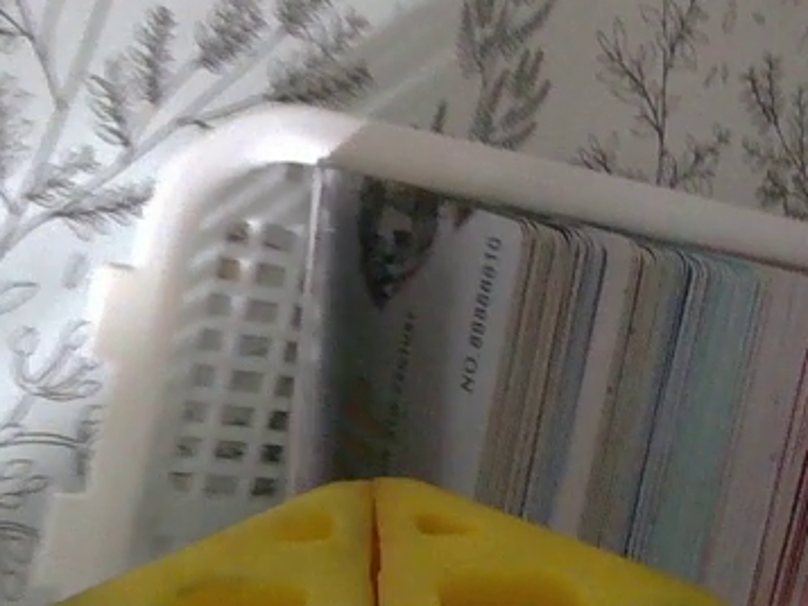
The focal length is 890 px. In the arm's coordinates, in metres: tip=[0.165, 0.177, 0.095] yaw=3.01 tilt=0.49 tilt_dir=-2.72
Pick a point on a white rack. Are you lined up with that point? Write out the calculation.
White rack: at (204, 329)
Going straight down, the gripper lands at: (187, 301)
Gap right in the picture ≈ 0.004 m
Gap up in the picture ≈ -0.006 m
Picture right, in the arm's axes = (cos(yaw), sin(yaw)) = (cos(3.01), sin(3.01)) = (-0.991, 0.131)
Picture up, in the arm's axes = (-sin(yaw), cos(yaw)) = (-0.131, -0.991)
Move = gap right × picture right + gap up × picture up = 0.004 × (-0.991, 0.131) + (-0.006) × (-0.131, -0.991) = (-0.003, 0.006) m
Goal = tip + move = (0.165, 0.177) + (-0.003, 0.006) = (0.162, 0.183) m
Distance to move = √((-0.003)² + 0.006²) = 0.007 m
Lined up (within 0.02 m)? 0.007 < 0.02, so yes
